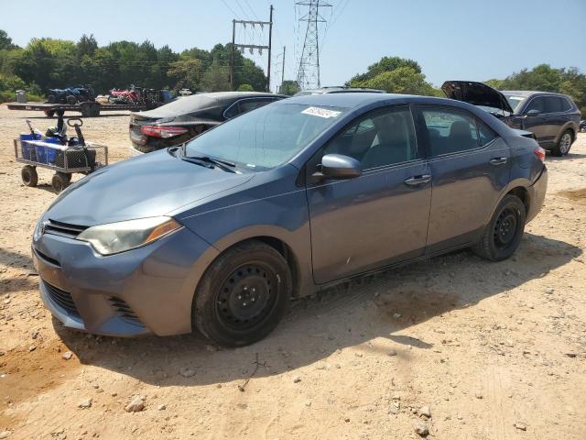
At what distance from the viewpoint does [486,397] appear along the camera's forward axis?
2873 millimetres

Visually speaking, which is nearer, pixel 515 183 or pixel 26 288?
pixel 26 288

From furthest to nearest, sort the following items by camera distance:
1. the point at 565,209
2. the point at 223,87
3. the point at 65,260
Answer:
the point at 223,87 > the point at 565,209 > the point at 65,260

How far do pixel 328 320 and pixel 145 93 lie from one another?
27.0 meters

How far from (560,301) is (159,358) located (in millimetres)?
3356

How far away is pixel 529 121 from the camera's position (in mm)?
11922

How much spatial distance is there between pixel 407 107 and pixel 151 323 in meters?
2.66

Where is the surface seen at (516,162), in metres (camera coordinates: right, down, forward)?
(2.22, -0.57, 4.85)

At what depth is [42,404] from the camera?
2658 mm

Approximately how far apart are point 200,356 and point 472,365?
1.77 metres

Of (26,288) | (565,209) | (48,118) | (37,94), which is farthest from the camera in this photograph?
(37,94)

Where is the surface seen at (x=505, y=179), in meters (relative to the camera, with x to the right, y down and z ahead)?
(2.05, -0.39, 4.72)

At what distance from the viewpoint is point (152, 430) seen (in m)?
2.48

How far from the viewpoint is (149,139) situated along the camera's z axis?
7809 millimetres

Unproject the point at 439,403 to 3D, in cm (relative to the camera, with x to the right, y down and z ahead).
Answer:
(84, 105, 279)

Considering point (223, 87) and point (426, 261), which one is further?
point (223, 87)

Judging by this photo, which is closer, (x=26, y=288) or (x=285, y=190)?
(x=285, y=190)

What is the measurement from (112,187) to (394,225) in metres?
2.12

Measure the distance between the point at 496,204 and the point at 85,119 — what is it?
21.9m

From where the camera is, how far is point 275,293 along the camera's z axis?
10.9ft

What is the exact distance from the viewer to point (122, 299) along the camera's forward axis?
2.82m

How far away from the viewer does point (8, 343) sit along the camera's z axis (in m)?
3.23

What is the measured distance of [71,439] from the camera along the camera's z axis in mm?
2414
